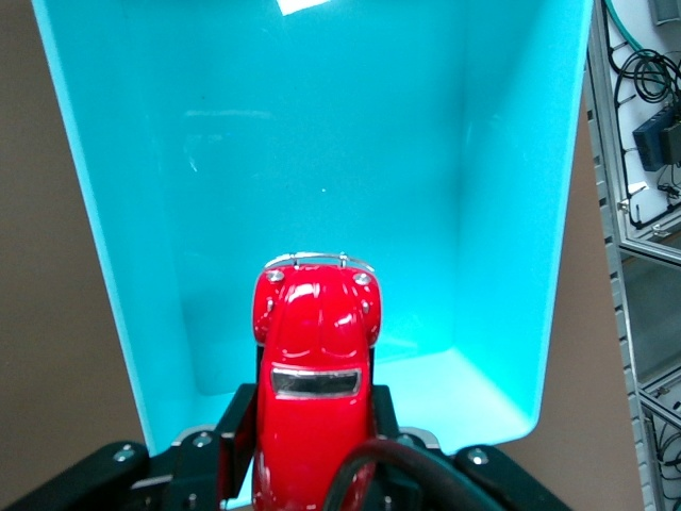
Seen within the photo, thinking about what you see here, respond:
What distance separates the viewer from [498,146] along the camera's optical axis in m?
0.268

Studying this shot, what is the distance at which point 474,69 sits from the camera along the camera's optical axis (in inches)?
10.90

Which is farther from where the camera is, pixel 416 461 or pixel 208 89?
pixel 208 89

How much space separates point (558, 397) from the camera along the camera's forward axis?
0.385m

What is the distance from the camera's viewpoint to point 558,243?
23.6 cm

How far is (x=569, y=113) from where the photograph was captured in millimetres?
215

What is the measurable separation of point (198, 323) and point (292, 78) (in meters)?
0.176

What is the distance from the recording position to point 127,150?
0.214m

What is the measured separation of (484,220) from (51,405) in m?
0.322

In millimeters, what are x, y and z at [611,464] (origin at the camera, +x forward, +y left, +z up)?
(426, -280, -217)

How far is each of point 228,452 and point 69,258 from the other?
0.196 meters

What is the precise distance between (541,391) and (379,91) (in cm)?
22.9

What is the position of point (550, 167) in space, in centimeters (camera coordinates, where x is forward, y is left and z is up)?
(23.2, -11.7, 5.1)

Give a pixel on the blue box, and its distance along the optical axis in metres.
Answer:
[320,160], 0.279 metres

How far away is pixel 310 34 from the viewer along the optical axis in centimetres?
25.6

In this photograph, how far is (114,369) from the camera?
27.7 cm

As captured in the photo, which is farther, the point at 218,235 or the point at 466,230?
the point at 466,230

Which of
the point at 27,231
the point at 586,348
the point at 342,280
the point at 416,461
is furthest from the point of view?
the point at 586,348
